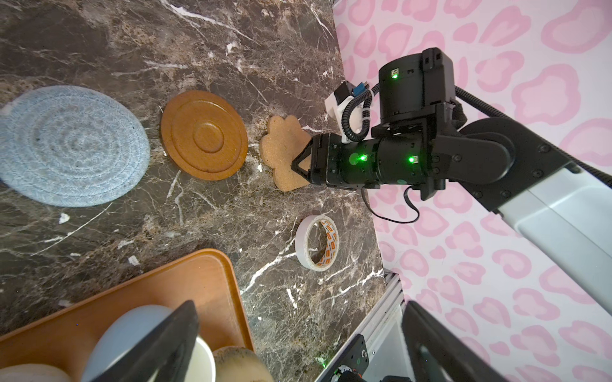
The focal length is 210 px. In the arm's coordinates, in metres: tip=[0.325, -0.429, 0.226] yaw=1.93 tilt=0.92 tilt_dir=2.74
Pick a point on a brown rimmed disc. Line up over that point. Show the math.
Brown rimmed disc: at (204, 134)
Going straight down, the gripper lands at: (176, 260)
Gap right in the picture ≈ 0.023 m
Gap up in the picture ≈ 0.145 m
Picture right, in the arm's axes = (cos(yaw), sin(yaw)) = (cos(1.93), sin(1.93)) = (-0.352, 0.936)
Picture up, in the arm's axes = (-sin(yaw), cos(yaw)) = (-0.936, -0.352)
Move = gap right × picture right + gap up × picture up = 0.023 × (-0.352, 0.936) + 0.145 × (-0.936, -0.352) = (-0.144, -0.030) m
Target = tip + move = (0.325, -0.429) + (-0.144, -0.030) = (0.181, -0.459) m
Distance to move = √((-0.144)² + (-0.030)²) = 0.147 m
Lined up before moving (within 0.02 m)? 0.147 ≥ 0.02, so no
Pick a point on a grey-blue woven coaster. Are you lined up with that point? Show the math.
Grey-blue woven coaster: at (71, 145)
Going straight down, the gripper lands at: (176, 260)
Gap right in the picture ≈ -0.093 m
Gap up in the picture ≈ 0.105 m
Picture right, in the arm's axes = (cos(yaw), sin(yaw)) = (cos(1.93), sin(1.93)) = (-0.352, 0.936)
Picture up, in the arm's axes = (-sin(yaw), cos(yaw)) = (-0.936, -0.352)
Move = gap right × picture right + gap up × picture up = -0.093 × (-0.352, 0.936) + 0.105 × (-0.936, -0.352) = (-0.066, -0.124) m
Target = tip + move = (0.325, -0.429) + (-0.066, -0.124) = (0.259, -0.553) m
Distance to move = √((-0.066)² + (-0.124)²) = 0.140 m
Lined up (within 0.02 m)? 0.140 ≥ 0.02, so no
